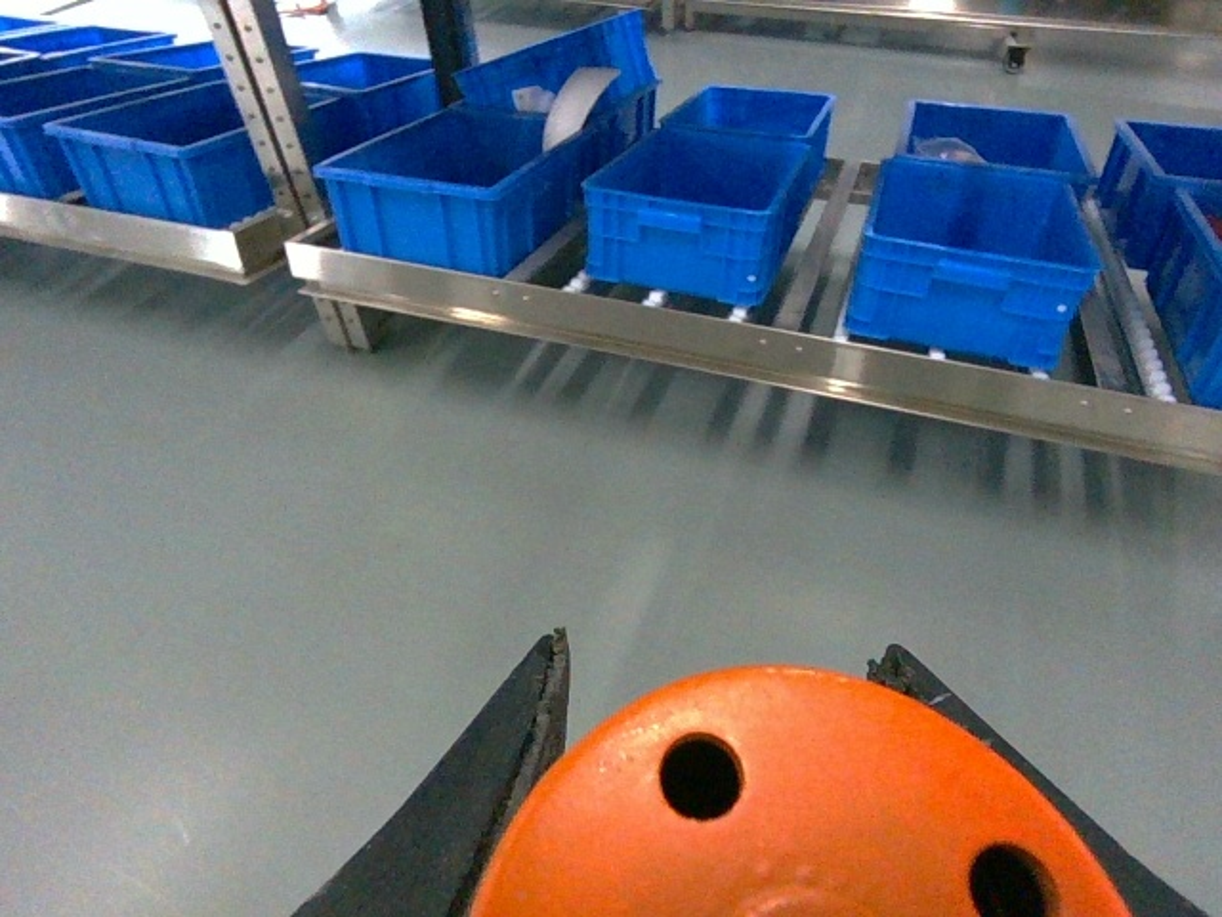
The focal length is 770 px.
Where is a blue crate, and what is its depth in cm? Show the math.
Position in the image: (978, 266)
Opposite edges: (864, 240), (1091, 283)
Size in pixels = sqrt((1091 - 864)^2 + (283 - 240)^2) = 231 px
Real size: about 31.5 cm
Depth = focal length * real size / size in pixels = 770 * 31.5 / 231 = 105.0 cm
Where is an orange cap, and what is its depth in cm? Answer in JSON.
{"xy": [749, 791], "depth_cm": 6.5}
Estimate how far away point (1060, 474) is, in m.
1.457
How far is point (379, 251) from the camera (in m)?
1.388
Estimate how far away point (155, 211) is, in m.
1.539
